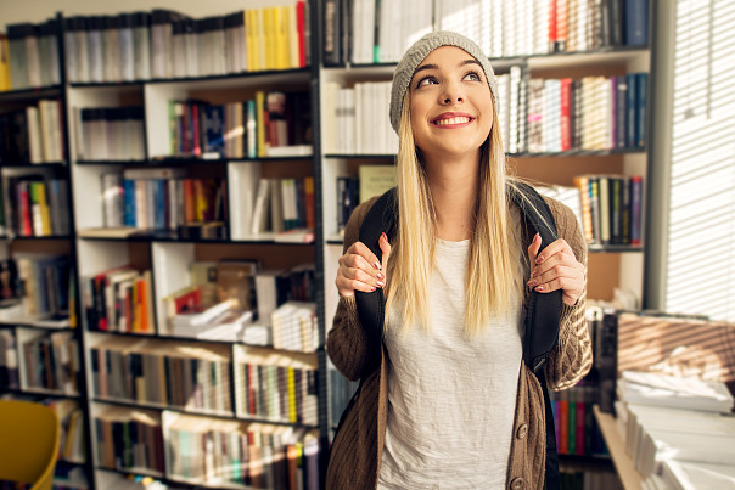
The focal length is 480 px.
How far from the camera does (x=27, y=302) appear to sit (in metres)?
2.52

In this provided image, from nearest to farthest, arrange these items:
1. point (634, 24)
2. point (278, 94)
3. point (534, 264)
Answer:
point (534, 264), point (634, 24), point (278, 94)

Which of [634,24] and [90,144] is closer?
[634,24]

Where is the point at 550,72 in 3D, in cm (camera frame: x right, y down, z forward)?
(80, -77, 213)

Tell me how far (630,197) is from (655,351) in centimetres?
58

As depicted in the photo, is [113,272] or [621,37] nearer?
[621,37]

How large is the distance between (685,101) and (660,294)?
2.33 feet

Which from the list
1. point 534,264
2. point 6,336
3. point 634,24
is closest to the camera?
point 534,264

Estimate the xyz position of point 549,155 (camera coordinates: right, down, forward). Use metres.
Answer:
(0.70, -0.36, 1.90)

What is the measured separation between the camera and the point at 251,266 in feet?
7.85

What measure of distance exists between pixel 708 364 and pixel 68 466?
9.76ft

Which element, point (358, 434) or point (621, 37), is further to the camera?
point (621, 37)

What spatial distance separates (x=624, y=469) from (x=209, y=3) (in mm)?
2708

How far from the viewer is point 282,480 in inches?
88.7

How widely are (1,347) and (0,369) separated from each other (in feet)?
0.42

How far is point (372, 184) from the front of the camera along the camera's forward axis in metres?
2.06

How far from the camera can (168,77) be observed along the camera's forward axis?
2132mm

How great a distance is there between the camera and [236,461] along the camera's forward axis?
2.28 meters

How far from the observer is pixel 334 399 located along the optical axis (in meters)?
2.18

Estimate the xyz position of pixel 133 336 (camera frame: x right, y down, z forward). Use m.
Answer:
(-1.24, 0.48, 2.46)

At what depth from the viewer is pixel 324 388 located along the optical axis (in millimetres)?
2165

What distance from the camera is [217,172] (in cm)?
243

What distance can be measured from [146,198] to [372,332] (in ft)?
5.58
